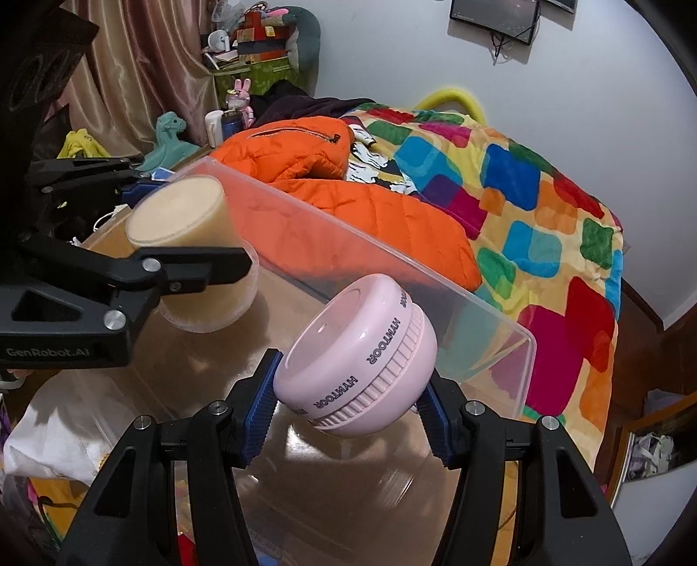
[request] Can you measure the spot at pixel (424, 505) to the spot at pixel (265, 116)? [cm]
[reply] ~96cm
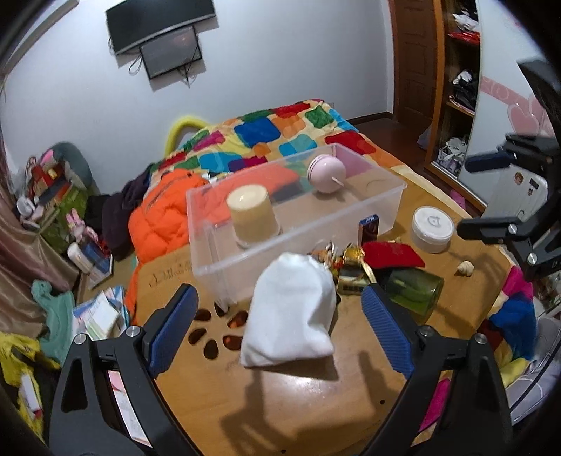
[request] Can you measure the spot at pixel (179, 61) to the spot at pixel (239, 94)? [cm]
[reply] ~55cm
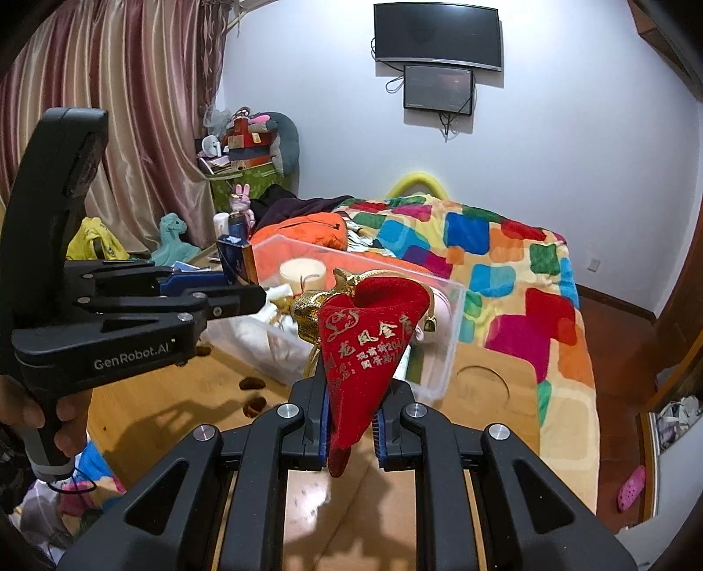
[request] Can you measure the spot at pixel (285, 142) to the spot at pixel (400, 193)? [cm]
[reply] ~86cm
